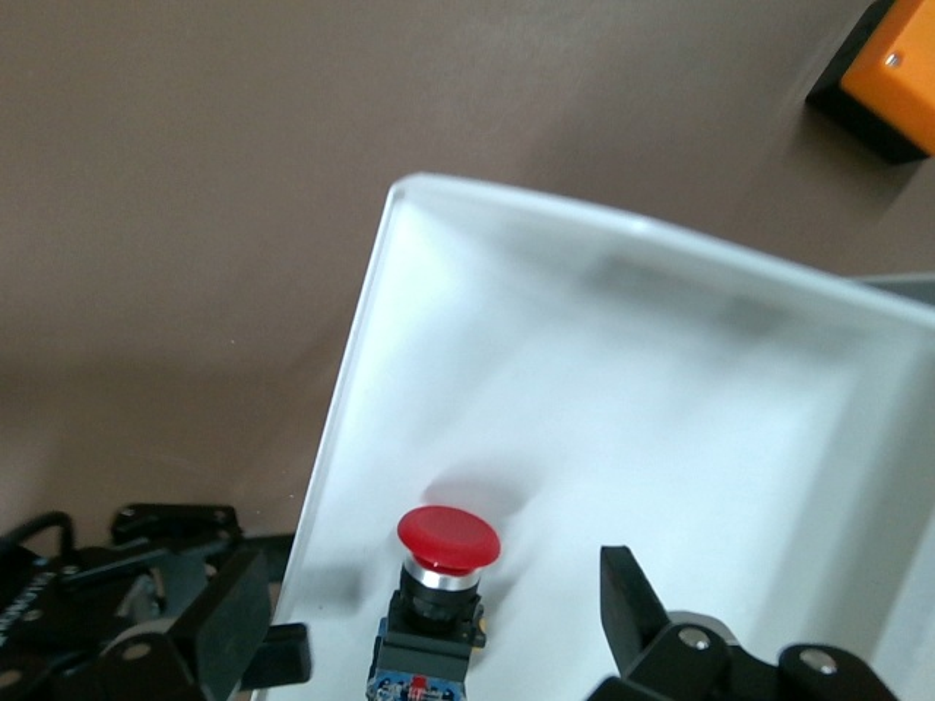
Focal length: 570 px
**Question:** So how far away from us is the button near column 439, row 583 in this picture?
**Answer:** 20.1 cm

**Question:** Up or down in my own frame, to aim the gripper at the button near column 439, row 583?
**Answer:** down

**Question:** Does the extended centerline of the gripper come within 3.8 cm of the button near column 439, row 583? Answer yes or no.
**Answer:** yes

